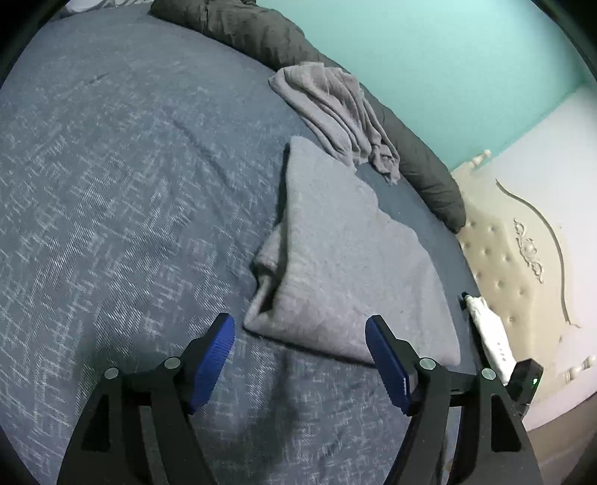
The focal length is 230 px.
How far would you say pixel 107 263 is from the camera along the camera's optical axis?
0.103m

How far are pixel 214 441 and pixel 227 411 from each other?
0.024m

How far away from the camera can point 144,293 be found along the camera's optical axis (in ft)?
0.377

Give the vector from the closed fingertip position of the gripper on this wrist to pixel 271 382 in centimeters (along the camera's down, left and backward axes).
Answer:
(6.2, 2.2, -2.1)

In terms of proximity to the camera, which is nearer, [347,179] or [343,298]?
[343,298]

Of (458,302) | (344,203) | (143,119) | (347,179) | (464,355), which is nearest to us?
(143,119)

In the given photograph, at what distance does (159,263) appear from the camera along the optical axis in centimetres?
13.0

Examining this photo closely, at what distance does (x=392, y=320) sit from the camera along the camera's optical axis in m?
0.256

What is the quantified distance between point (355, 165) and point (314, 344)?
504 millimetres

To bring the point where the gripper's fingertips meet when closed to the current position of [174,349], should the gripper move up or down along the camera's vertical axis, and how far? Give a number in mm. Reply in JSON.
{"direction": "down", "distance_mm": 22}

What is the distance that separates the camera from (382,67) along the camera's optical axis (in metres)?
0.761

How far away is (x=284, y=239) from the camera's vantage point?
0.192 metres

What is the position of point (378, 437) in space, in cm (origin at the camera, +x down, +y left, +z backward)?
(19.5, -8.3, -17.4)

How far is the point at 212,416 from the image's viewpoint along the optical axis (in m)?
0.108

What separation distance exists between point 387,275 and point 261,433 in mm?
253

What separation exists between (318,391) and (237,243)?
14.7 centimetres

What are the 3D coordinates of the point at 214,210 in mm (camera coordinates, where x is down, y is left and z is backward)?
(-35, 71, -180)

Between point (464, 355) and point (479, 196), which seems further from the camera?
point (479, 196)

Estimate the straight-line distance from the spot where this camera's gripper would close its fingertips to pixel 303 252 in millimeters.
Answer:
66

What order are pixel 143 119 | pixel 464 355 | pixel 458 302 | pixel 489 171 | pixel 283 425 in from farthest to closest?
pixel 489 171
pixel 458 302
pixel 464 355
pixel 143 119
pixel 283 425

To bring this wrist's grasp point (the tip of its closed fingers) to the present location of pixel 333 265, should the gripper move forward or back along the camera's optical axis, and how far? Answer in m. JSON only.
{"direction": "forward", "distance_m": 0.080}

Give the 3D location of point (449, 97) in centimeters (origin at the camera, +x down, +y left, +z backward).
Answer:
(-85.0, -81.0, -83.2)

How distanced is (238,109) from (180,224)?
0.242 m

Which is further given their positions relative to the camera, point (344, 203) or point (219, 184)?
point (344, 203)

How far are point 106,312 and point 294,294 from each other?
12.7 cm

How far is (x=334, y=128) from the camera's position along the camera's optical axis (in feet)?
1.498

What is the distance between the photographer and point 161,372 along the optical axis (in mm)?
62
